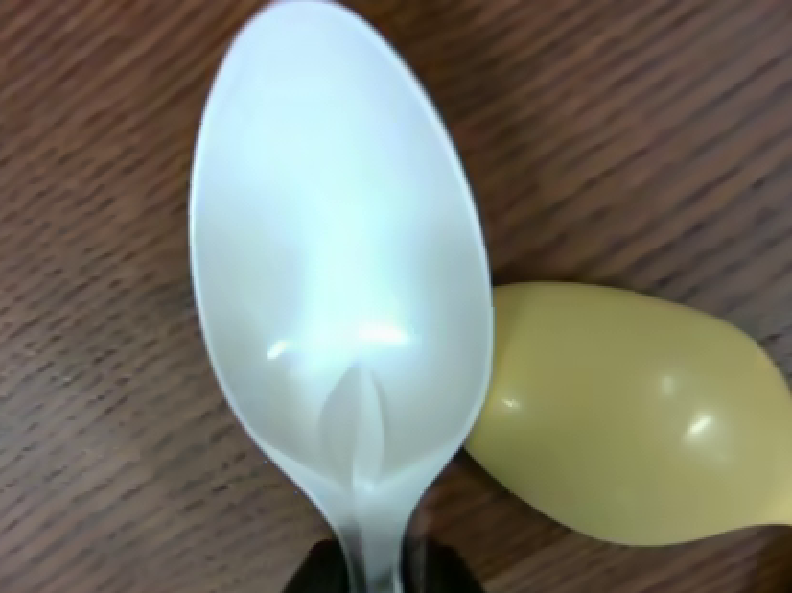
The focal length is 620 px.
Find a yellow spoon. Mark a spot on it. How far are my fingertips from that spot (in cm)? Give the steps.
Where the fingertips would meet: pixel (382, 572), depth ≈ 9.5 cm
Yellow spoon: pixel (643, 432), depth ≈ 8.2 cm
Forward = object depth - fingertip depth = 8.2 - 9.5 = -1.3 cm
Right of the fingertips ≈ 3.5 cm
Down from the fingertips ≈ -2.3 cm
Total distance = √(forward² + right² + down²) = √((-1.3)² + 3.5² + (-2.3)²) = 4.4 cm
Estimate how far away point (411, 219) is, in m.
0.079
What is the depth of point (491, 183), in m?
0.084
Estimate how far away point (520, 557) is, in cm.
9.7
